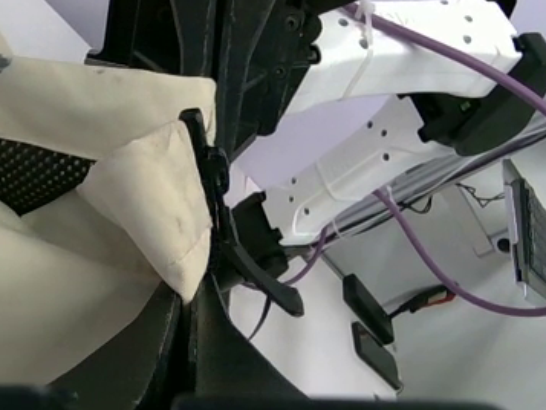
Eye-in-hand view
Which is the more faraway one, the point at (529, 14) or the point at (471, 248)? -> point at (471, 248)
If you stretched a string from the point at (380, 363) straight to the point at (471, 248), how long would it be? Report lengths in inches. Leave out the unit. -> 10.3
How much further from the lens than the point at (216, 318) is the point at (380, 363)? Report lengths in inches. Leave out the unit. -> 39.1
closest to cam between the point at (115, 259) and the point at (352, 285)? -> point at (115, 259)
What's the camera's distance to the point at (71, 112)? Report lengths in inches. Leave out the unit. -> 5.7
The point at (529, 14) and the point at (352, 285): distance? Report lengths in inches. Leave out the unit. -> 21.8
